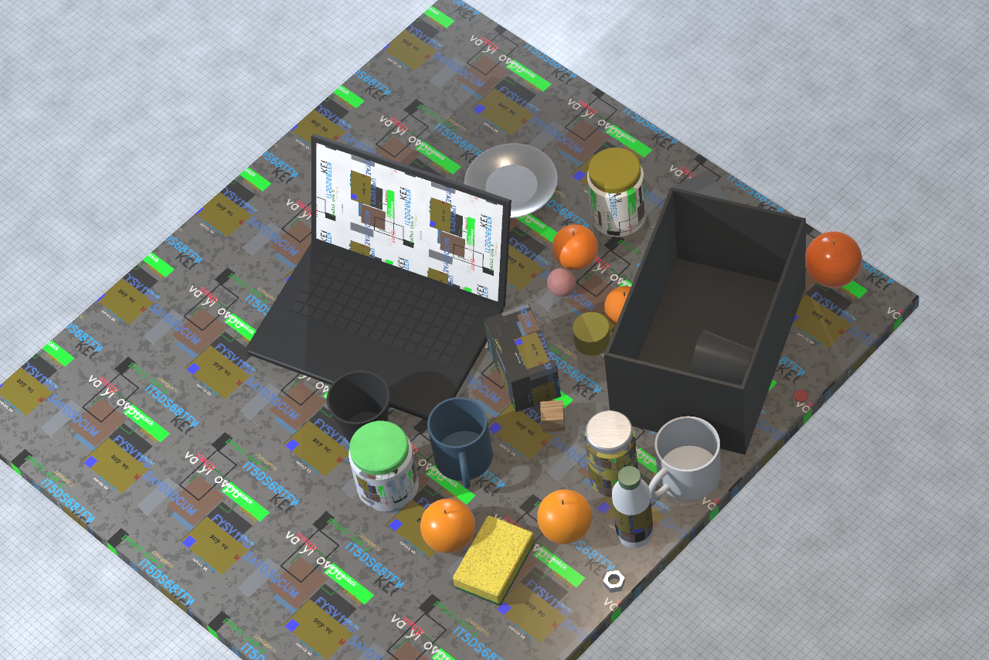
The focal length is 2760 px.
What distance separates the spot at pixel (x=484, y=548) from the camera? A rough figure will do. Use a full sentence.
From where the picture was taken, the spot at pixel (x=484, y=548) is about 3.8 metres away.
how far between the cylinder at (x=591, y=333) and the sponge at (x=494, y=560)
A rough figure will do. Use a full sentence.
As the crow flies, the cylinder at (x=591, y=333) to the sponge at (x=494, y=560) is 0.4 metres.
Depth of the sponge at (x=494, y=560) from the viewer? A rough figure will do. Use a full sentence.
From the look of it, the sponge at (x=494, y=560) is 3.8 metres from the camera.
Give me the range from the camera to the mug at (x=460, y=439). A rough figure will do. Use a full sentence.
The mug at (x=460, y=439) has a depth from the camera of 3.9 metres.
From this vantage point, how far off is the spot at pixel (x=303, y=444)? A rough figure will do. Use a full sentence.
From the lens, the spot at pixel (x=303, y=444) is about 4.0 metres away.
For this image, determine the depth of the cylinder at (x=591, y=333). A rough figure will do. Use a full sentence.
From the viewpoint of this photo, the cylinder at (x=591, y=333) is 4.0 metres away.
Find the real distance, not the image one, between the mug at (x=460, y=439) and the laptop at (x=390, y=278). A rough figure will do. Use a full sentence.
Taking depth into account, the mug at (x=460, y=439) and the laptop at (x=390, y=278) are 0.3 metres apart.
